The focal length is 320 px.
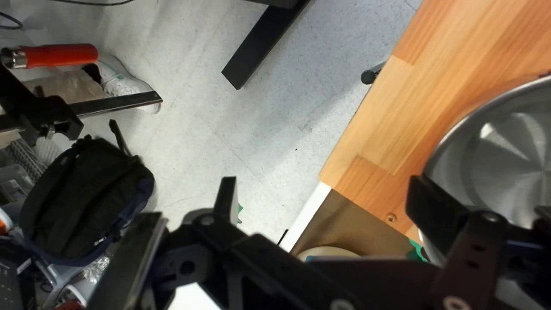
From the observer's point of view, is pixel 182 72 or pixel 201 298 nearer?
pixel 182 72

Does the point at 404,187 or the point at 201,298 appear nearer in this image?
the point at 404,187

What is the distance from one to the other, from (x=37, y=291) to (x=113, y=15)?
1.16 m

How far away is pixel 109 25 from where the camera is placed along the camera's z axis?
112.6cm

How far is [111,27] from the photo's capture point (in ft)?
3.69

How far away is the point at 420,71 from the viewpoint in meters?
0.21

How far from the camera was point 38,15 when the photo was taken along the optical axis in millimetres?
1308

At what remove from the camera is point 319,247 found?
1.195 feet

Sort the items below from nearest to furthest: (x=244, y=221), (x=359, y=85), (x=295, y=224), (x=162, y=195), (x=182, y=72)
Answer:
(x=295, y=224)
(x=359, y=85)
(x=182, y=72)
(x=244, y=221)
(x=162, y=195)

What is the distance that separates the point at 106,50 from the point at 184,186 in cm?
57.7

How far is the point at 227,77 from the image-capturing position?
925 mm

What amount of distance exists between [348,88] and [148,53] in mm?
694

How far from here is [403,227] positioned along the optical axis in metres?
0.25

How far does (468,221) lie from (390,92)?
4.99 inches

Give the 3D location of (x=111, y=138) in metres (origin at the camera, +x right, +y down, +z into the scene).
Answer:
(-0.676, -0.070, 1.306)

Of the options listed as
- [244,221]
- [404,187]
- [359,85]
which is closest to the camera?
[404,187]

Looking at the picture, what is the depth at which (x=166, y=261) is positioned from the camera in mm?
105

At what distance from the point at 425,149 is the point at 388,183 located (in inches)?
1.48

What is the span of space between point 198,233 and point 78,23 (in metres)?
1.42

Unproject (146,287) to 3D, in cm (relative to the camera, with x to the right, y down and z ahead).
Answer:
(-3.4, 3.5, 8.3)

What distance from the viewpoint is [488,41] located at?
0.19 metres

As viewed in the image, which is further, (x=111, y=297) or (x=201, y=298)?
(x=201, y=298)

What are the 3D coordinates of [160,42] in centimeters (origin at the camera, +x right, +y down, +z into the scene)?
(-37.3, -36.9, 103.2)
